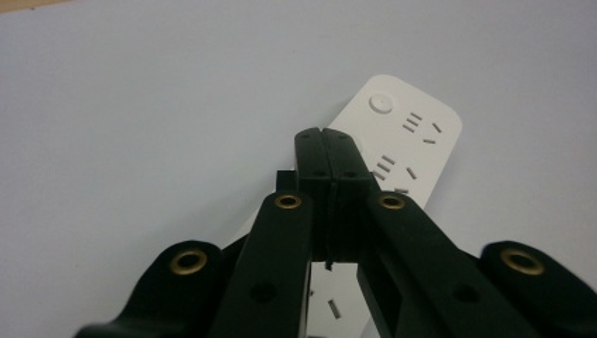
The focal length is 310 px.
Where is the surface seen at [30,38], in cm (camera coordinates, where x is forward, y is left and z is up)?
(22.5, 19.8, 9.6)

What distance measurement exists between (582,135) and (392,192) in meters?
0.273

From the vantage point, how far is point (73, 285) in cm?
14.3

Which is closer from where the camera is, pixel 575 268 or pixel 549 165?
pixel 575 268

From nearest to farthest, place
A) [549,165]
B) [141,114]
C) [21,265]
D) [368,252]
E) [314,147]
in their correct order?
[368,252]
[314,147]
[21,265]
[141,114]
[549,165]

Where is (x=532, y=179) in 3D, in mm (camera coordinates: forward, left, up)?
(218, -170, -8)

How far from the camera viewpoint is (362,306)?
0.126 metres

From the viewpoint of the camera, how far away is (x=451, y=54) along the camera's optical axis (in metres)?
0.290

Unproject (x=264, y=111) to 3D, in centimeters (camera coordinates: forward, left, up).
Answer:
(21.8, 2.4, 4.0)

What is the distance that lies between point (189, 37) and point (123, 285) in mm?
195

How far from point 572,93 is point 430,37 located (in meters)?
0.140

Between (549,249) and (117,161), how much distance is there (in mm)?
270

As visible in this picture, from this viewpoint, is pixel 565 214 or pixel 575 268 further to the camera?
pixel 565 214

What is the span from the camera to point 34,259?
0.481ft

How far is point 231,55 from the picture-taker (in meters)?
0.246

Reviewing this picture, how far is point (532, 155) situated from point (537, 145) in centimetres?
1.3

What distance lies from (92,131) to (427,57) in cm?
27.8

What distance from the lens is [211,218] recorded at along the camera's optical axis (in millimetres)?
170

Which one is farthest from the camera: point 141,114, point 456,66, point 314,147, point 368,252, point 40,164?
point 456,66

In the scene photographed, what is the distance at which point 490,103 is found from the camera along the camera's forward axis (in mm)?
258

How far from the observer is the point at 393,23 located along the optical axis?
306 millimetres

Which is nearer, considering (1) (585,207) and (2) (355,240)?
(2) (355,240)

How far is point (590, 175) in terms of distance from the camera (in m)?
0.228
